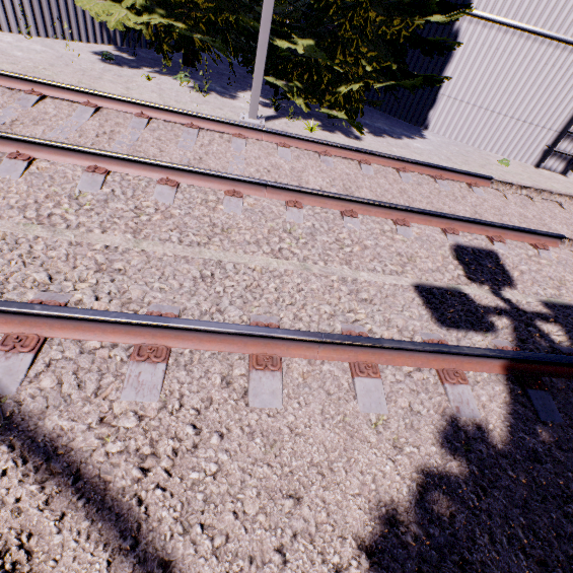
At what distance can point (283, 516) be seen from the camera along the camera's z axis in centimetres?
170

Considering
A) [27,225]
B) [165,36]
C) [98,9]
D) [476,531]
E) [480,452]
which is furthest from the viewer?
[165,36]

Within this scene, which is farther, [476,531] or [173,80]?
[173,80]

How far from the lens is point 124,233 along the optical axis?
130 inches

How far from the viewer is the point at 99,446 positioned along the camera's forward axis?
5.76 ft

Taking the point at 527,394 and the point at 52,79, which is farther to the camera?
the point at 52,79

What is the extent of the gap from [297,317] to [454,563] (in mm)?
1815

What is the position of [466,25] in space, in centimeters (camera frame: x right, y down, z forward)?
(474, -688, 875)

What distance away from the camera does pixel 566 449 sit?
242cm

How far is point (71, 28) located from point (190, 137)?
21.9ft

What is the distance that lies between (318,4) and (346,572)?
31.7 ft

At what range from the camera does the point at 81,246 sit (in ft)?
9.86

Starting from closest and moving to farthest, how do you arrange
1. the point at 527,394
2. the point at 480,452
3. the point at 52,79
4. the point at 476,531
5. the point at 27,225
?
the point at 476,531
the point at 480,452
the point at 527,394
the point at 27,225
the point at 52,79

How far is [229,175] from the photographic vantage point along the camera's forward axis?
158 inches

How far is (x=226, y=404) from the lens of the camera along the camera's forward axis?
6.86 feet

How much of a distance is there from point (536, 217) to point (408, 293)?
4.43 metres

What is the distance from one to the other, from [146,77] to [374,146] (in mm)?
5451

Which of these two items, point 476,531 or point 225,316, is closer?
point 476,531

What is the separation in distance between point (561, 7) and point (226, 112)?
8.39 meters

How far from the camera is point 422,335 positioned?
9.70 feet

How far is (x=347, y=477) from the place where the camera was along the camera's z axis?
193cm

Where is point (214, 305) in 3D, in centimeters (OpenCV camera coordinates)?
(-60, 16, 269)

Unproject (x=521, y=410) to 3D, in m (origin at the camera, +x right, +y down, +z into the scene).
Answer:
(1.89, 1.00, 2.60)
